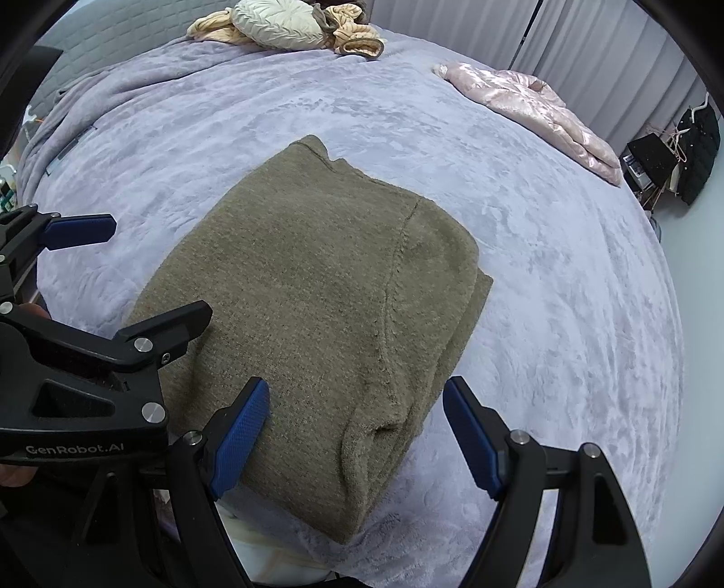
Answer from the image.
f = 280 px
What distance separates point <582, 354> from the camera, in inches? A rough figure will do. Looks like 9 in.
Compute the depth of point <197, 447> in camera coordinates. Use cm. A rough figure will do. About 7 cm.
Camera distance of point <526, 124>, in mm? Looks like 493 mm.
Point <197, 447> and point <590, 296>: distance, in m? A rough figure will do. 0.42 m or so.
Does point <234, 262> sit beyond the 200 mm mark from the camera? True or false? false
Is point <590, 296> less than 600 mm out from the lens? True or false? true
